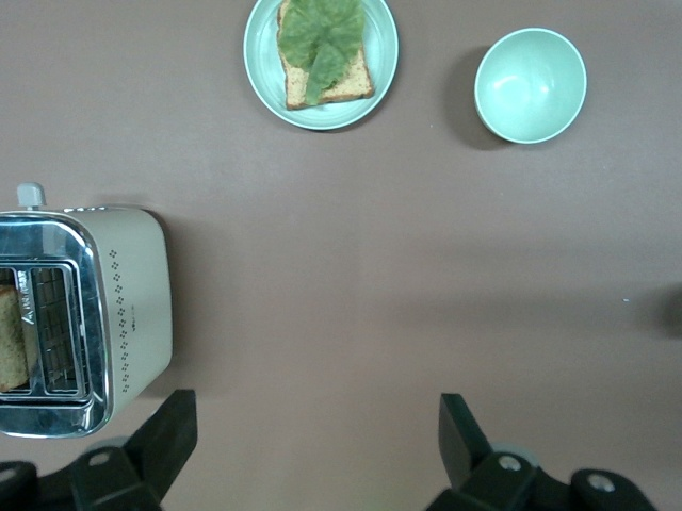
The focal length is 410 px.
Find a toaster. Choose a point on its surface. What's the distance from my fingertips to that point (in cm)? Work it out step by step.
Where the fingertips would meet: pixel (318, 416), depth ≈ 16.4 cm
Toaster: pixel (86, 322), depth ≈ 43.4 cm
Ahead = object depth − fingertip depth = 43.4 − 16.4 = 27.0 cm
Right of the fingertips ≈ -26.3 cm
Down from the fingertips ≈ 0.3 cm
Distance = √(ahead² + right² + down²) = √(27.0² + (-26.3)² + 0.3²) = 37.7 cm
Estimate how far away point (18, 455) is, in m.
0.653
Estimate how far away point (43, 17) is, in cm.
55.2
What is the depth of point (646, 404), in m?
0.618
